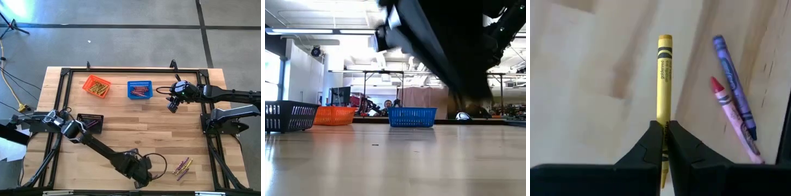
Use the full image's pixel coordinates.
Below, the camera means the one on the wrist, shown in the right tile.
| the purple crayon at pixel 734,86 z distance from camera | 15.0 centimetres. |
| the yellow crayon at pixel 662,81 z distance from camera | 10.0 centimetres. |
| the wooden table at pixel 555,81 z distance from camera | 13.4 centimetres. |
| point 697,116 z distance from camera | 14.9 centimetres. |
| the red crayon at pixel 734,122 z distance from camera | 15.0 centimetres. |
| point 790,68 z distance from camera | 16.2 centimetres. |
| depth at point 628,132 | 14.0 centimetres. |
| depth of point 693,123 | 14.8 centimetres. |
